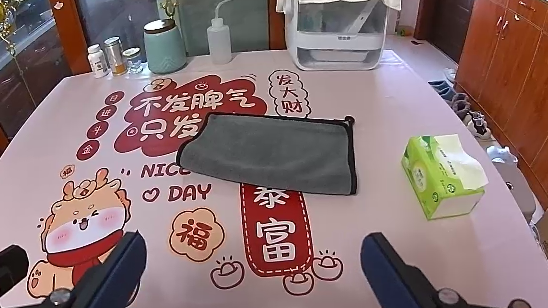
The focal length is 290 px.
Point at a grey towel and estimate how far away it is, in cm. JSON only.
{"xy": [306, 155], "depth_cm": 50.3}
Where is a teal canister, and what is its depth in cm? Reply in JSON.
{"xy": [165, 49], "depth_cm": 73.0}
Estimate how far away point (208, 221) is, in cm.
42.4
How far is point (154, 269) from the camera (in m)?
0.366
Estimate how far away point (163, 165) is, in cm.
51.2
